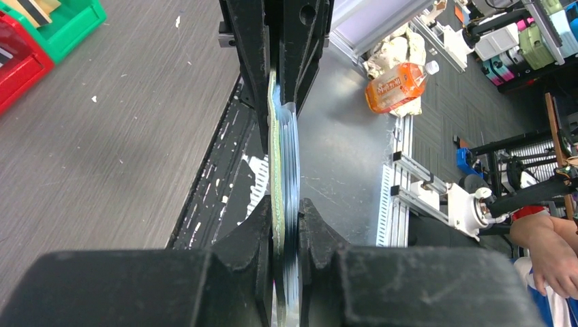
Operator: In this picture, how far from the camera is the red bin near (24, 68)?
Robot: 14.9 inches.
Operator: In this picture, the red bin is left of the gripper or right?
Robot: Left.
